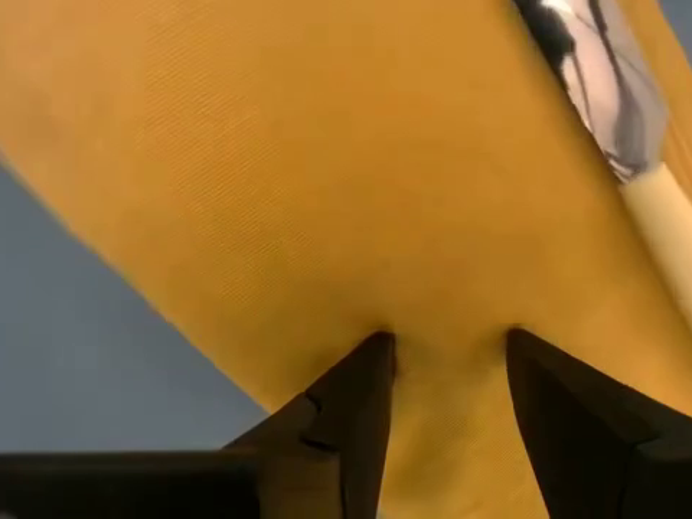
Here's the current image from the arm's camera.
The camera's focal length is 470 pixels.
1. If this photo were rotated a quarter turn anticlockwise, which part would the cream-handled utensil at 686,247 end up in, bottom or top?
Top.
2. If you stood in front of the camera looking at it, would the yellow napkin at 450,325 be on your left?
Yes.
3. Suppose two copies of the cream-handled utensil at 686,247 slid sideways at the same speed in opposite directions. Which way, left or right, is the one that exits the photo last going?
Left.
